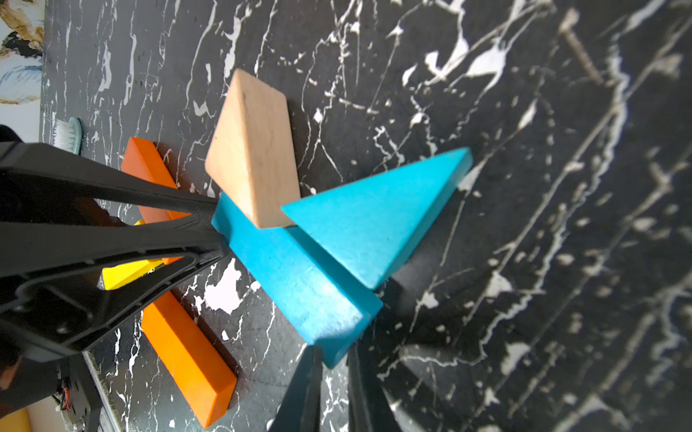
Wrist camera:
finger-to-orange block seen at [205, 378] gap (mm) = 91
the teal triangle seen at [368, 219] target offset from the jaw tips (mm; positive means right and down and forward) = [+8, -58, -4]
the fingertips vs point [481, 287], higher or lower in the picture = lower
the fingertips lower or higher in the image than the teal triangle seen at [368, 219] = lower
